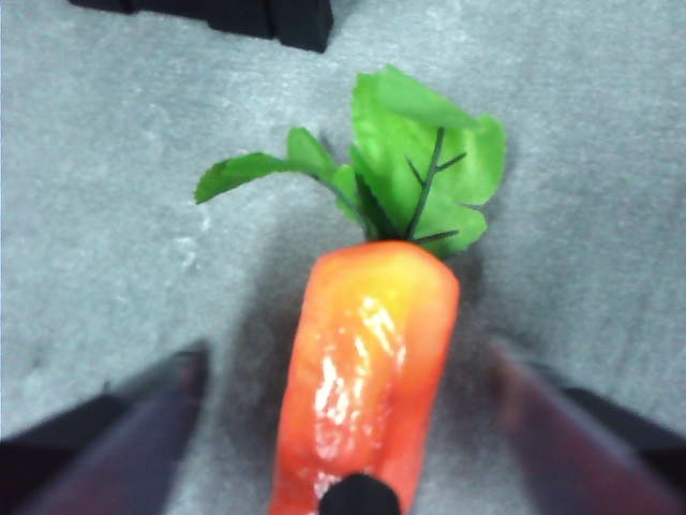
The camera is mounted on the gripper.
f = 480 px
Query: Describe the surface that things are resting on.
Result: It is a plain grey surface with a slightly mottled texture.
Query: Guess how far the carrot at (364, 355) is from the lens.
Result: 4.1 inches
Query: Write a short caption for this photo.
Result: Toy carrot with green leaves
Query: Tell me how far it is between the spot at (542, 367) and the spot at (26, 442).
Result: 4.0 inches
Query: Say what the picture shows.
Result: A shiny orange artificial carrot with green leaves lies on a grey surface between blurry dark gripper fingers, with part of a black object at the top edge.
